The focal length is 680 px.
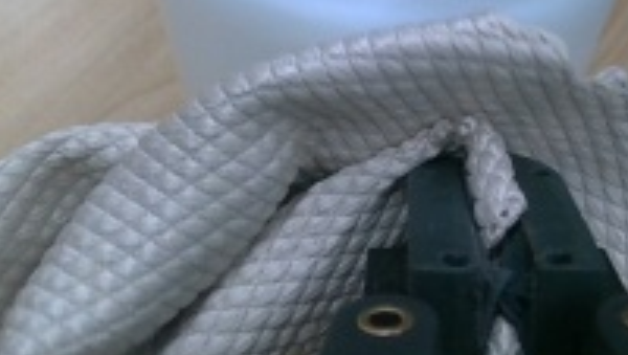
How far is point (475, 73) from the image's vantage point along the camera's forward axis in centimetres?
8.7

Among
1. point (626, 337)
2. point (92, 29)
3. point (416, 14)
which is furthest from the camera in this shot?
point (92, 29)

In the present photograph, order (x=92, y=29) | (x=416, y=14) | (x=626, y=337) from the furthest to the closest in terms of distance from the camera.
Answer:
(x=92, y=29), (x=416, y=14), (x=626, y=337)

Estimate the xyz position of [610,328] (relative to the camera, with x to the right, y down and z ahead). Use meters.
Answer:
(0.030, 0.015, 0.066)

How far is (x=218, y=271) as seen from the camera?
0.318 ft

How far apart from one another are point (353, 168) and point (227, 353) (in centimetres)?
3.2

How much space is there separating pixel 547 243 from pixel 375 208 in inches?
1.15

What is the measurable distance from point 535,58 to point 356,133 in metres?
0.028

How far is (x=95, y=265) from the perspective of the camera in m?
0.095

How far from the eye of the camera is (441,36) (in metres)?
0.083

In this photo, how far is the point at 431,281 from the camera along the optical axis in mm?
75

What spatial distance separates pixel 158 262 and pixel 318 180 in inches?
1.04

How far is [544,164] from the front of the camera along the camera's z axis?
9.6 centimetres

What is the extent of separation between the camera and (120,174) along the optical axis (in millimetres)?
97

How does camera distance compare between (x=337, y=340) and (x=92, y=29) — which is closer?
(x=337, y=340)

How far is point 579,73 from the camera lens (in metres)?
0.087

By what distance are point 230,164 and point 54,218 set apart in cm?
2.8

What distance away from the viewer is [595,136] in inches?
3.63

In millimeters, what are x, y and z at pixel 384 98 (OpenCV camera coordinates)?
(10, -10, 91)

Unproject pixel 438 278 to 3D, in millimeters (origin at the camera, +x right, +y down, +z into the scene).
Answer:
(14, 11, 75)

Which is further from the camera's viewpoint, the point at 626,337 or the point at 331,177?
the point at 331,177

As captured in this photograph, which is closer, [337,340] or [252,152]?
[337,340]

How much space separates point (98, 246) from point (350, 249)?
34 millimetres
